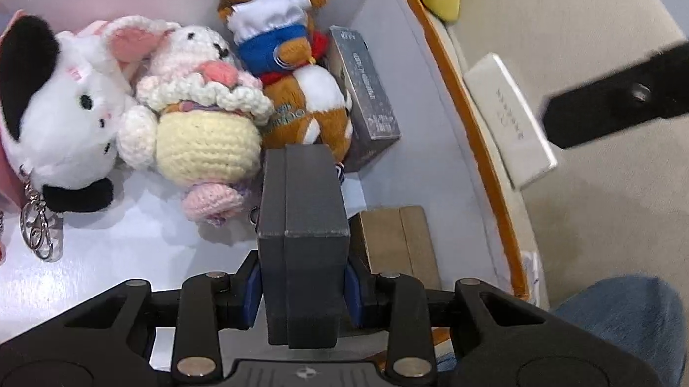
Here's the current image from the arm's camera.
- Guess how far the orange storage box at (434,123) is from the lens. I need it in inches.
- Roughly 7.6 inches from the viewpoint.
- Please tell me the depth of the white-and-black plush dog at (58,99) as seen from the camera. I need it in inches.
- Somewhere near 5.2 inches.
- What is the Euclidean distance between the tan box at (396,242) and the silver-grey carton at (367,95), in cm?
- Looks like 9.2 centimeters.
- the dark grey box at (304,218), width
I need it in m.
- 0.029 meters
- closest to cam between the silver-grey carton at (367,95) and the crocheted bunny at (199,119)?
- The crocheted bunny is in front.
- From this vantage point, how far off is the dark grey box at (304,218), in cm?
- Estimated at 12.0 centimeters.
